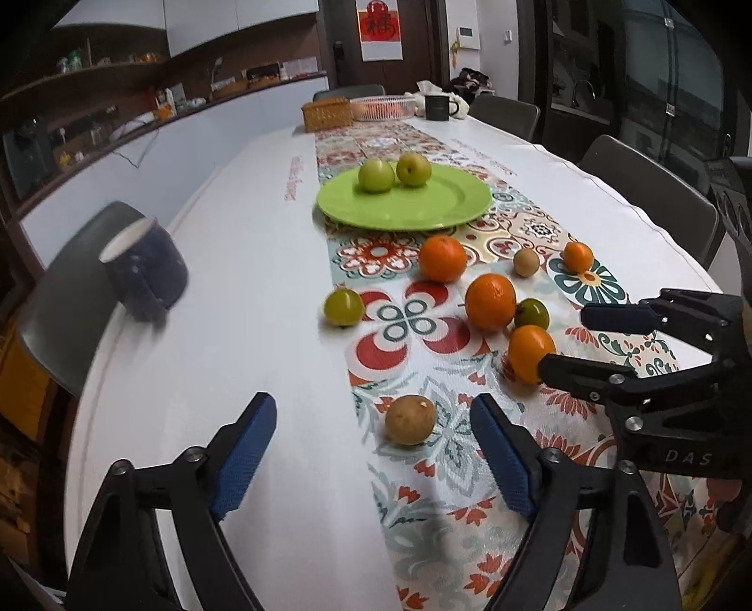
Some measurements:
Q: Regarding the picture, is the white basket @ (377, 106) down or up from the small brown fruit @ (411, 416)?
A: up
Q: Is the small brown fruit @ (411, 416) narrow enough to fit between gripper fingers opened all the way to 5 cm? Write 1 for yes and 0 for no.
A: 1
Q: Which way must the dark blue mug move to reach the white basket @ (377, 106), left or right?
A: right
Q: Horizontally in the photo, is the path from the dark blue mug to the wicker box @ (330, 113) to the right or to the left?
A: right
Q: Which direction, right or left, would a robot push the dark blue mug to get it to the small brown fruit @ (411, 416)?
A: right
